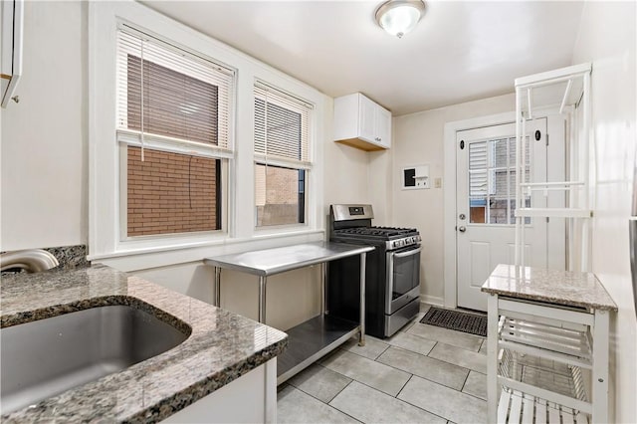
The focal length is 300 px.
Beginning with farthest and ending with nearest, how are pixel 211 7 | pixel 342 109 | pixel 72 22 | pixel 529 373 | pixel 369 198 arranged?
pixel 369 198, pixel 342 109, pixel 529 373, pixel 211 7, pixel 72 22

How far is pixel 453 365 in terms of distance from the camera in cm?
228

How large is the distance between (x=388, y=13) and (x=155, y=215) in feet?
6.27

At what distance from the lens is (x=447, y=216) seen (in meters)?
3.54

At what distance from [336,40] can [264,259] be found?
1650mm

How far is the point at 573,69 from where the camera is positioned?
5.90 ft

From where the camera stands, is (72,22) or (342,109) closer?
(72,22)

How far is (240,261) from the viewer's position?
198 centimetres

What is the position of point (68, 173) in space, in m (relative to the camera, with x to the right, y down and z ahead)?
(-1.28, -0.20, 1.54)

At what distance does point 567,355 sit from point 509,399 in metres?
0.58

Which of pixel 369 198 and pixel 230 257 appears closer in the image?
pixel 230 257

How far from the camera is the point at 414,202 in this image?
12.5ft

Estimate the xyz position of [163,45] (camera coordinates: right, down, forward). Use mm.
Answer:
(-994, -1070, 1928)

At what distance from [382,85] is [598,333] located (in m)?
2.51

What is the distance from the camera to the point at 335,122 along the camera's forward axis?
10.7 feet

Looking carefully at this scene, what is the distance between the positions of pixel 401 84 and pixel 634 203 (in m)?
2.45

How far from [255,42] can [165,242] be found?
1566 mm

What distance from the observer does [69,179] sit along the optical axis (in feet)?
5.06

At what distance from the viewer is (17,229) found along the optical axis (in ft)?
4.53

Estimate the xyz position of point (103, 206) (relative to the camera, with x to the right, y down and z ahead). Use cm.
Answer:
(-118, -3, 164)

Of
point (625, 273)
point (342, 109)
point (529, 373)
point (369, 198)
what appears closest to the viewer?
point (625, 273)

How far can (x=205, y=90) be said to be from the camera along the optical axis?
2.21 m
